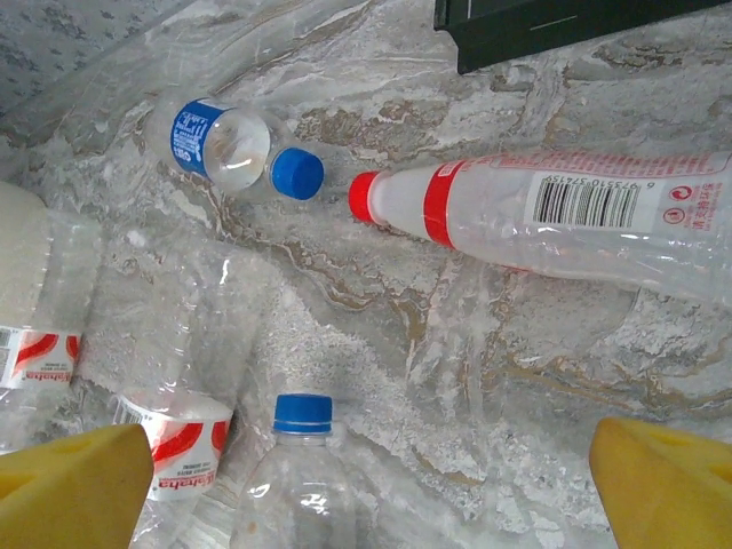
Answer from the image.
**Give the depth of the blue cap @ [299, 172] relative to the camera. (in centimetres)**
~27.3 centimetres.

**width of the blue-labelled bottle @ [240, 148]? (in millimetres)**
~61 millimetres.

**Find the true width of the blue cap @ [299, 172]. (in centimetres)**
~3.2 centimetres.

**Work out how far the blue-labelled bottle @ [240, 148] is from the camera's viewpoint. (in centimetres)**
~29.4 centimetres.

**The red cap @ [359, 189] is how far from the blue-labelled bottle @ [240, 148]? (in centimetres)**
~9.5 centimetres.

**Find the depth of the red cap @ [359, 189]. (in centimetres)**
~25.5 centimetres.

